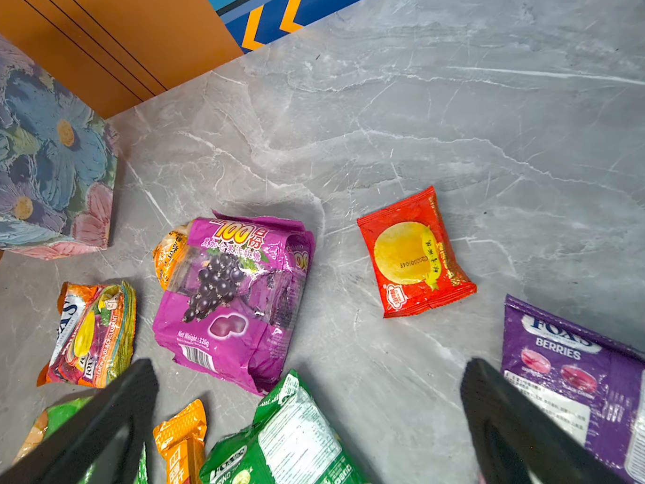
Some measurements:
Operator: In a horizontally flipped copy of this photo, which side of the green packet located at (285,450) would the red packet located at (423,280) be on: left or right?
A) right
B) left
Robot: B)
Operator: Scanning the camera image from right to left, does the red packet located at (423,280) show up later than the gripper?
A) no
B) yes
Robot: A)
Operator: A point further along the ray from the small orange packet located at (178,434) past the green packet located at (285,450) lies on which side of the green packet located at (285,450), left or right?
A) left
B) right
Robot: B)
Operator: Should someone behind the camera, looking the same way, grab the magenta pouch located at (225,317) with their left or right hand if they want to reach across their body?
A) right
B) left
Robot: A)
